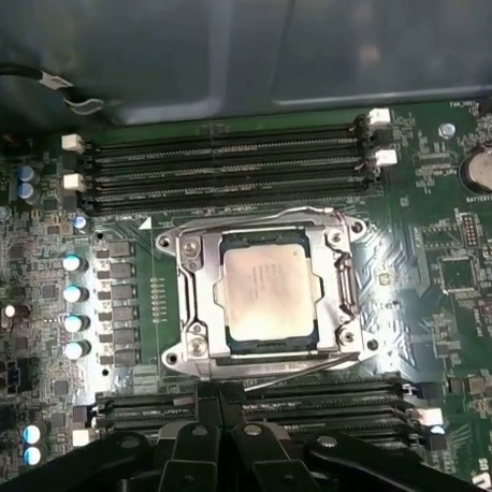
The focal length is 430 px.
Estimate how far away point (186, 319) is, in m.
0.20
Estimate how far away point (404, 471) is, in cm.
9.1
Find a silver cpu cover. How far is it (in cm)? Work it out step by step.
Pixel: (281, 292)
Endpoints: (179, 300), (355, 286)
Span in pixels = sqrt((355 - 179)^2 + (300 - 286)^2) = 177 px
True span ≈ 8.2 cm
Depth = focal length * true span / span in pixels = 430 * 8.2 / 177 = 19.9 cm
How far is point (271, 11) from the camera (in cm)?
14.8
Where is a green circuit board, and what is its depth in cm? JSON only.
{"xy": [448, 250], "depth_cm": 20.5}
